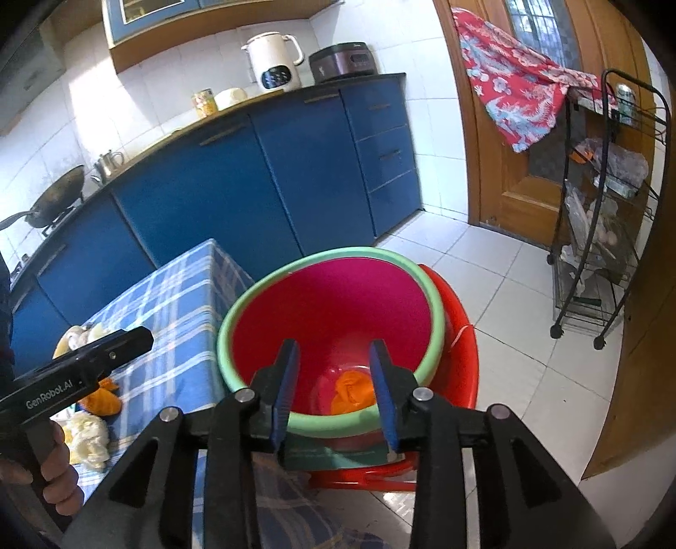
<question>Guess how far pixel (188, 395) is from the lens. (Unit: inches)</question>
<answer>8.0</answer>
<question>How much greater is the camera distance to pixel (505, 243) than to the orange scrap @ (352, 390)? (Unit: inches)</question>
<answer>23.6</answer>
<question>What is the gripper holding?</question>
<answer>The gripper isn't holding anything; its jaws are open and empty.</answer>
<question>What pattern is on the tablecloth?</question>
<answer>The tablecloth has a blue and white plaid pattern.</answer>
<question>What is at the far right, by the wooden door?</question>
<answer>It is a black metal rolling rack with several shelves.</answer>
